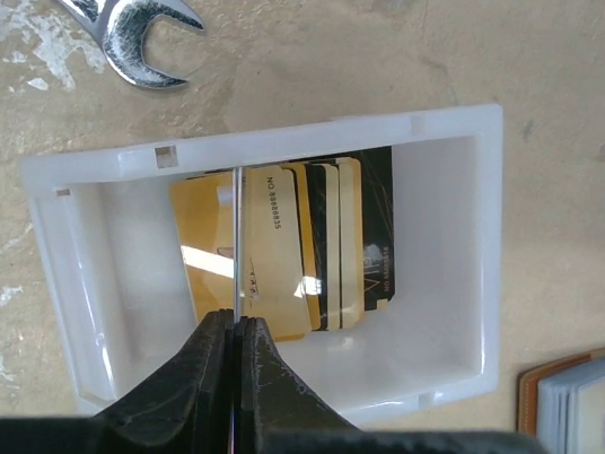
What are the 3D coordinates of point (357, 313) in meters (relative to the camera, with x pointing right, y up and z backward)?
(0.028, -0.045, -0.253)

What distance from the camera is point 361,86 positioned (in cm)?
25.2

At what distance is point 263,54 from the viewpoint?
0.770 ft

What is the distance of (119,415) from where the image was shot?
0.231 feet

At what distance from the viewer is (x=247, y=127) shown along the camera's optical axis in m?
0.24

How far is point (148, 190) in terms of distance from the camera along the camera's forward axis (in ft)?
0.75

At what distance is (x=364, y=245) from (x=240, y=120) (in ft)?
0.29

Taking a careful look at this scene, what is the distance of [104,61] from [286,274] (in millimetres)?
130

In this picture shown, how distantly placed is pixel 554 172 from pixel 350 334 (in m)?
0.15

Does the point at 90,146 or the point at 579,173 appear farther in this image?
the point at 579,173

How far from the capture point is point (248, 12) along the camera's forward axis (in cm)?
22.9

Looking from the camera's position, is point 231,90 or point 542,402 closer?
point 231,90

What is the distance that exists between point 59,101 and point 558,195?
27.9cm

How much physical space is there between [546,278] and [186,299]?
0.722 feet

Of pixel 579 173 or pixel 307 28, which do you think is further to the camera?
pixel 579 173

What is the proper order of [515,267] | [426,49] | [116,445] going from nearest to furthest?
[116,445] < [426,49] < [515,267]

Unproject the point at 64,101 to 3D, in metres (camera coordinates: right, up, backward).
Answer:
(-0.107, 0.057, -0.212)

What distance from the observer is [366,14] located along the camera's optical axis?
24.6cm

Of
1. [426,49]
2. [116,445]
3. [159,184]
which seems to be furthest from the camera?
[426,49]

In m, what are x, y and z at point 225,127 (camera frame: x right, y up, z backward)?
(-0.038, 0.048, -0.235)

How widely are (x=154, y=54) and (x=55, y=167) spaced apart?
0.08m

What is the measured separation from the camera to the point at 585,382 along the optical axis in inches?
12.09

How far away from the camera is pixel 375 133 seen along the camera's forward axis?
0.18 metres
